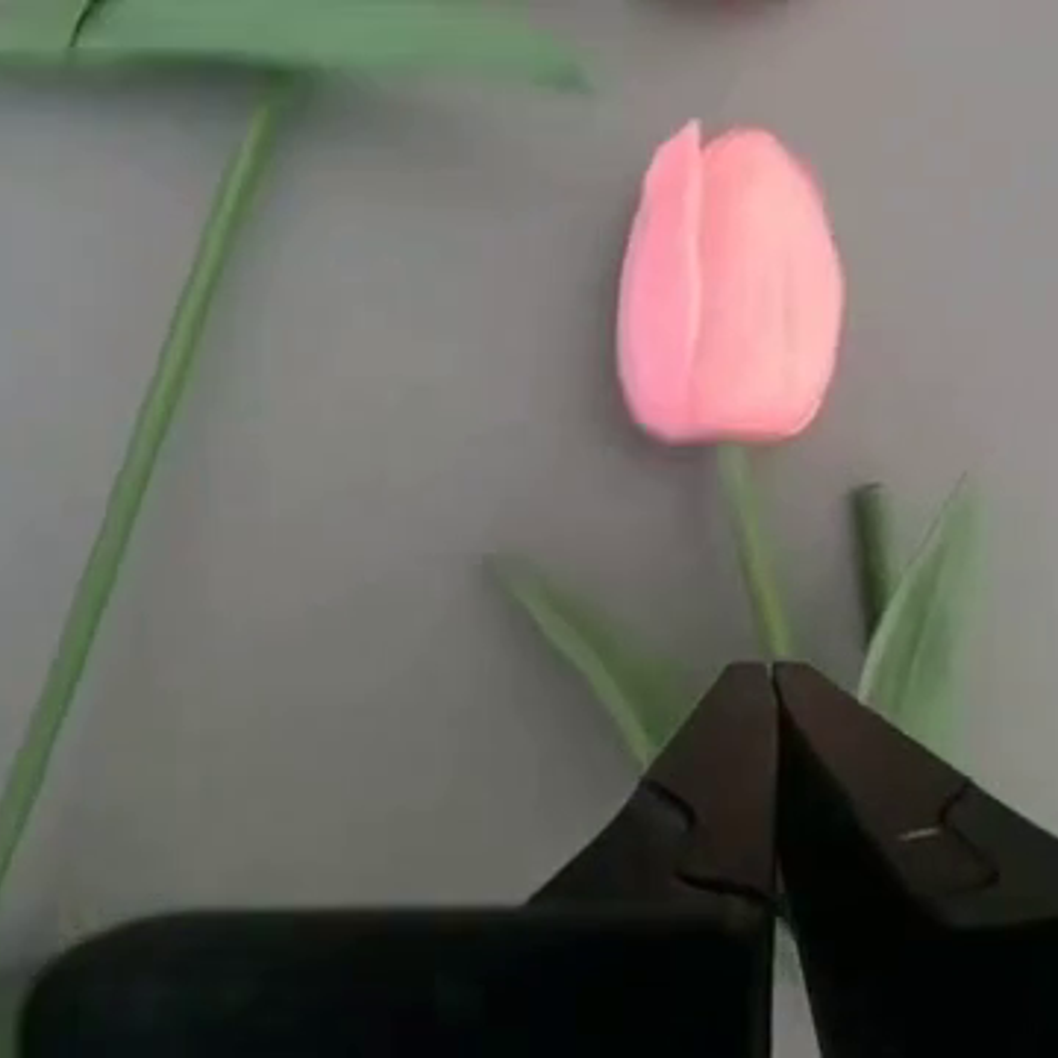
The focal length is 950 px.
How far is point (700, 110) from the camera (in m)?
0.155
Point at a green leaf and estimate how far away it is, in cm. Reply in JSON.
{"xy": [633, 686], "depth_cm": 15.1}
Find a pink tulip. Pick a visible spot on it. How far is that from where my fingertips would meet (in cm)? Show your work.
Where the fingertips would meet: pixel (766, 696), depth ≈ 10.9 cm
Pink tulip: pixel (733, 292), depth ≈ 13.3 cm
Ahead = object depth - fingertip depth = 13.3 - 10.9 = 2.4 cm
Right of the fingertips ≈ -0.2 cm
Down from the fingertips ≈ -5.2 cm
Total distance = √(ahead² + right² + down²) = √(2.4² + (-0.2)² + (-5.2)²) = 5.7 cm
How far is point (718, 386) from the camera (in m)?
0.132
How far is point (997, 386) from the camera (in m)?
0.160
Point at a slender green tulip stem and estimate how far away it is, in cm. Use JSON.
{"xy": [248, 166], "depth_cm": 14.7}
